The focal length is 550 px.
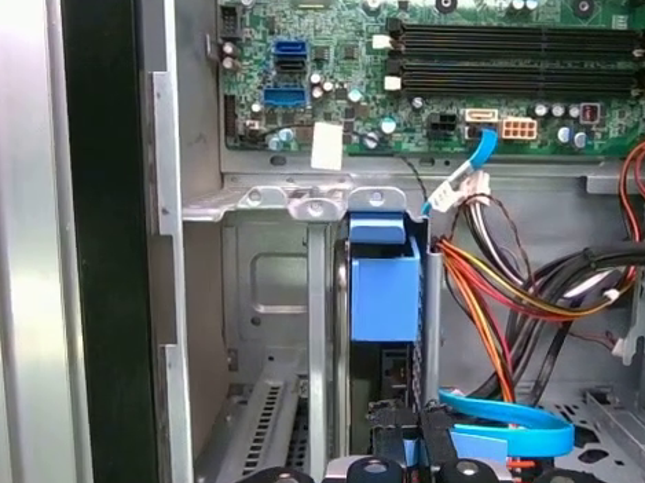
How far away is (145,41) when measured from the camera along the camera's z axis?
0.477 feet

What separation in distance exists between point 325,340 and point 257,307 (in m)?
0.16

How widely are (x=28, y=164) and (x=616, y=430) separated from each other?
1.177 feet

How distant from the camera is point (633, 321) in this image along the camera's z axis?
261 millimetres

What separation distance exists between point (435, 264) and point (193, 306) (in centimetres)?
12.7

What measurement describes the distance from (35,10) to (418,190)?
0.24m

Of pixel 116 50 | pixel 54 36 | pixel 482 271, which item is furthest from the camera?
pixel 54 36

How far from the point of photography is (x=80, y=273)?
0.15 meters

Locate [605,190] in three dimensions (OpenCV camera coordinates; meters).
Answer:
(0.161, -0.029, 0.296)

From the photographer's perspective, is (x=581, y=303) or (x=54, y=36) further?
(x=54, y=36)

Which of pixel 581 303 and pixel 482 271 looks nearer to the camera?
pixel 482 271

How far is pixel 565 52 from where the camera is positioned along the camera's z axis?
277 mm

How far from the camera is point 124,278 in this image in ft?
0.50

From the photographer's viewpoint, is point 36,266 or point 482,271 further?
point 36,266

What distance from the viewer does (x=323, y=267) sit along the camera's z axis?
0.17 meters

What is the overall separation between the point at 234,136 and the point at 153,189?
15.0 cm

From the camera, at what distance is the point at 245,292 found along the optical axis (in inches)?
12.84

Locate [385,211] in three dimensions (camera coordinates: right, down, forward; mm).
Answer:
(19, -9, 161)

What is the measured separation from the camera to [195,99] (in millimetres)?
255

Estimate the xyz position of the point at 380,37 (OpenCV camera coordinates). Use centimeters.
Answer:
(2.9, -10.1, 26.7)

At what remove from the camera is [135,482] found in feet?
0.53

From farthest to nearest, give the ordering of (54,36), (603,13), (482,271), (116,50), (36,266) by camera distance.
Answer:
(36,266)
(54,36)
(603,13)
(482,271)
(116,50)

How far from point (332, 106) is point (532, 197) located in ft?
0.41
